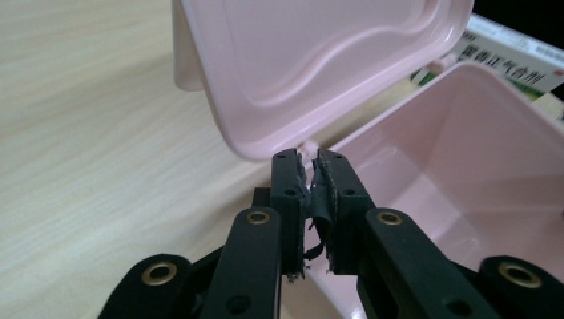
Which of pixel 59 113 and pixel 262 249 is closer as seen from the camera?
pixel 262 249

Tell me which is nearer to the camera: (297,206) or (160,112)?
(297,206)

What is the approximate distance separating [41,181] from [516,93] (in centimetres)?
38.9

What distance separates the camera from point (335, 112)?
19.4 cm

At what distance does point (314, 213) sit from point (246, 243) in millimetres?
30

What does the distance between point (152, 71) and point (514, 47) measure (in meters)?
0.40

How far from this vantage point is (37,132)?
0.854ft

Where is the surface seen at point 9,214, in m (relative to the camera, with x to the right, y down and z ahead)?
(-0.216, 0.044, 0.227)

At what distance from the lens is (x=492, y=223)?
279 millimetres

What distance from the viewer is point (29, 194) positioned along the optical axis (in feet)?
0.78

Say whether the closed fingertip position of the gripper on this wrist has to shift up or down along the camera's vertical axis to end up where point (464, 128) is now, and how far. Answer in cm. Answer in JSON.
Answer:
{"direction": "up", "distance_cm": 3.6}

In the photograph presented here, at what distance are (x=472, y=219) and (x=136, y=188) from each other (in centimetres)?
33.3

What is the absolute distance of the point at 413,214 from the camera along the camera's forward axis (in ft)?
0.98

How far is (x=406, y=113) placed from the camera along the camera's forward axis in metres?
0.23

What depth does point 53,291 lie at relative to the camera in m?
0.21

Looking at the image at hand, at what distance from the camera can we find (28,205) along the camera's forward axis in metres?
0.23

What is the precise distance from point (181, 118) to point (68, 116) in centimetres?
10.3

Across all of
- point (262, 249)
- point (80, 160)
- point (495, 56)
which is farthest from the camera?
point (495, 56)

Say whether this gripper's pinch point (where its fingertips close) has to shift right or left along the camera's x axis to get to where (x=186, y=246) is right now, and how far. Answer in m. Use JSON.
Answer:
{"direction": "left", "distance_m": 0.090}

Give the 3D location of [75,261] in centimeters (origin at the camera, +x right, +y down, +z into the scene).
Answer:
(-16.0, 7.9, 22.2)

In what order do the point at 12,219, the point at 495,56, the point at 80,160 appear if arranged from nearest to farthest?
the point at 12,219 → the point at 80,160 → the point at 495,56

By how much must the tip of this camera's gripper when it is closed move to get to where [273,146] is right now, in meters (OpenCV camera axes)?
(-0.015, -0.015, 0.063)

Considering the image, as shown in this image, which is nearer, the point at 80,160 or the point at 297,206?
the point at 297,206

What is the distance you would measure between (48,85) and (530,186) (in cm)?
45.0

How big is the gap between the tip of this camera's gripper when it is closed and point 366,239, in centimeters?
4.4

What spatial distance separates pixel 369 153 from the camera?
0.32 metres

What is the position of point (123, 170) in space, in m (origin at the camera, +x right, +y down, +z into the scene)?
(-0.144, 0.010, 0.260)
